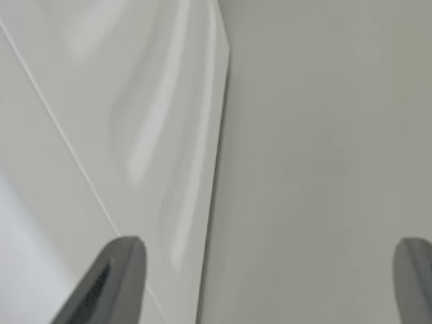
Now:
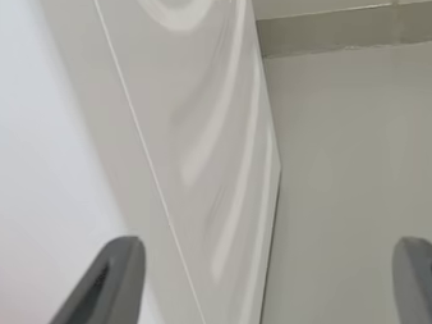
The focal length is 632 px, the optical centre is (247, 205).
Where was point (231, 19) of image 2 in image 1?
out of view
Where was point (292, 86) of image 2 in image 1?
out of view
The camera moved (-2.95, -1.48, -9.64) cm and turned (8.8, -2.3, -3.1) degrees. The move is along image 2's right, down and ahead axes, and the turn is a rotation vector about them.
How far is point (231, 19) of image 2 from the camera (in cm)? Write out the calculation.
Match in image 1: out of view, so can't triangulate
Depth ≈ 61.9 cm
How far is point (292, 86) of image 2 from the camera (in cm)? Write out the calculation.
Match in image 1: out of view, so can't triangulate
Depth ≈ 108.7 cm
